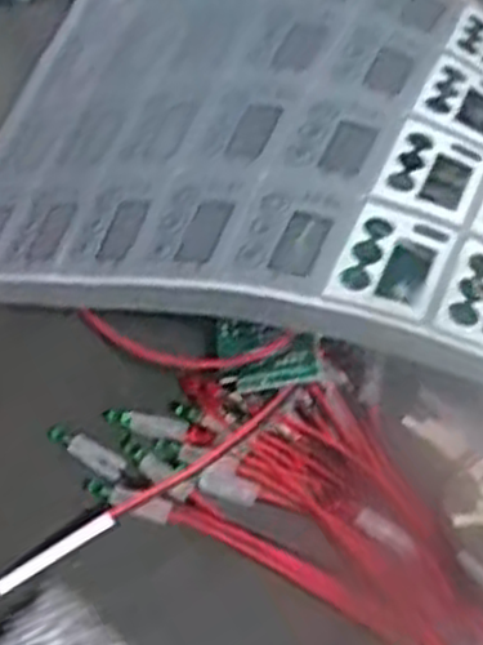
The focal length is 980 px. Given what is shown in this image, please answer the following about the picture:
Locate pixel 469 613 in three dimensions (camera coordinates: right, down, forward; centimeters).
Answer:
(6.9, 8.7, 28.6)

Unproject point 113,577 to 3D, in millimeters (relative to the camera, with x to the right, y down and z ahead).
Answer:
(-39, 77, 292)

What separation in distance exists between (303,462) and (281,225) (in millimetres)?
76

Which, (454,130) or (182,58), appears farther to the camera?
(182,58)

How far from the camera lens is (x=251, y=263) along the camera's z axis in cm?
29.2

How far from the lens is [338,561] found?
0.299 meters

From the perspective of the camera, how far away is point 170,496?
30.6cm

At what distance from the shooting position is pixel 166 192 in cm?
32.5

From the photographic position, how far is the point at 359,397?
334 millimetres

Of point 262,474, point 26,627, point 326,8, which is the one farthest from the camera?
point 326,8

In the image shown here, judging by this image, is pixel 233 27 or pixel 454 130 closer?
pixel 454 130

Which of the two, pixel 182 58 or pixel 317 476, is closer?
pixel 317 476

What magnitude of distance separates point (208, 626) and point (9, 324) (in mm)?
132

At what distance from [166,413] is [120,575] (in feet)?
0.197

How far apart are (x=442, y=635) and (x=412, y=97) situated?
0.174 m

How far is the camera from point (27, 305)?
33.6 cm

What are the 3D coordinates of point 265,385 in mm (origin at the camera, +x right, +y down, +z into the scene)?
(8, 21, 323)

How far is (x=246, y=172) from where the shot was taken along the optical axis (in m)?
0.316

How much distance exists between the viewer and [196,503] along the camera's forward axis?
0.311 metres

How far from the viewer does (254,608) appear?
0.292m

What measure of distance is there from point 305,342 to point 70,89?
14.4 centimetres

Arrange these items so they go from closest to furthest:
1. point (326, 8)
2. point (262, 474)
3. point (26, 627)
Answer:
point (26, 627), point (262, 474), point (326, 8)

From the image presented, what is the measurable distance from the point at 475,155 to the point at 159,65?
0.406ft
